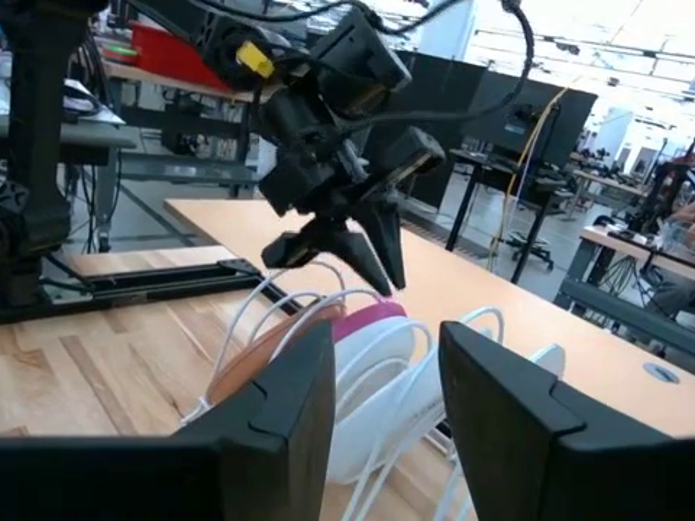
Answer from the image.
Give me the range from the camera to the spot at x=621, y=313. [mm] Its depth is about 2373 mm.
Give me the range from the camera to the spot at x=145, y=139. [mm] Its depth is about 3629 mm.
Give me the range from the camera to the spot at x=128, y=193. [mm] Its depth is about 3330 mm.
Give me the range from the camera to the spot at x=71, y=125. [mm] Its depth is about 931 mm.
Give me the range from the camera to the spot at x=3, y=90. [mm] Its depth is about 978 mm.
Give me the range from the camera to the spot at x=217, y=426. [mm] Its depth is about 60 mm.
